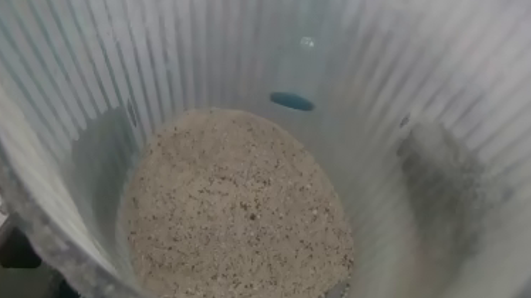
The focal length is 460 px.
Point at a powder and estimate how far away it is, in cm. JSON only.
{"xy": [239, 233], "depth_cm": 15.4}
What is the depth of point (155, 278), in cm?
14.6
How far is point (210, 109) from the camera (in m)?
0.166
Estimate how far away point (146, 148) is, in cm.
16.0
